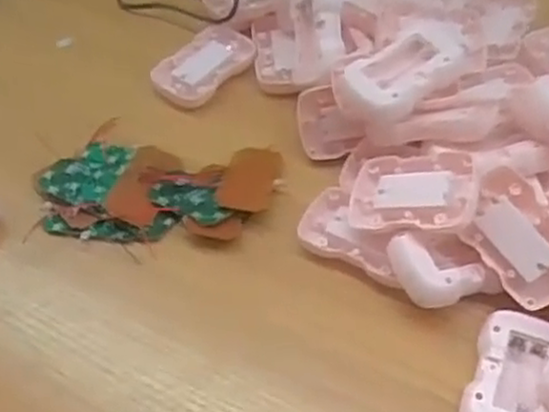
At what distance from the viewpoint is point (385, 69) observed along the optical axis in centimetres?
55.3

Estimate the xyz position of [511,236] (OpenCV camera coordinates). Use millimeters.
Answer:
(156, 20, 502)

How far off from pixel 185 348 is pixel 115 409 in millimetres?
61

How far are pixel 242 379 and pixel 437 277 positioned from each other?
14.4cm

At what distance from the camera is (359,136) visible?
0.58 meters

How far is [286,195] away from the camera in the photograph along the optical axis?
581 mm

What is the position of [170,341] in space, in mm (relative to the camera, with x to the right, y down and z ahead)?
(-71, 93, 515)

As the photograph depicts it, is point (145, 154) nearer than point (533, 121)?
No

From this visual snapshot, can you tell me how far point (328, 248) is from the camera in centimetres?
54.1

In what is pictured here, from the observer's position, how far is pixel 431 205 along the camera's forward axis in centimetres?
50.3

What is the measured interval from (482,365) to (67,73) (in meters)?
0.46

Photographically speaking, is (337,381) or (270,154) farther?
(270,154)

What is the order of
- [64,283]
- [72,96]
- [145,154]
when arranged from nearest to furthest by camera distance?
[64,283], [145,154], [72,96]

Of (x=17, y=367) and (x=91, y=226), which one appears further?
(x=91, y=226)

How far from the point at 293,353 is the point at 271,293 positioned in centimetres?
4.9

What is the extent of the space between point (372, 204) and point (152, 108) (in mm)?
228

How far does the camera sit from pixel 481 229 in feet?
1.66

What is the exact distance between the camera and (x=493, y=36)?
64.5 centimetres

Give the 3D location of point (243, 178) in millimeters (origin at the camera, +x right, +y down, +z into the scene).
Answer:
(-24, -21, 587)

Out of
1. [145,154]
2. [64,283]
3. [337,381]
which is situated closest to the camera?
[337,381]

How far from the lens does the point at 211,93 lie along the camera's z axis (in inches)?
25.71

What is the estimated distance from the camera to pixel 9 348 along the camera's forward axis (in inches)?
20.25

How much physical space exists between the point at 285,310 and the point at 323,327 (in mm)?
29
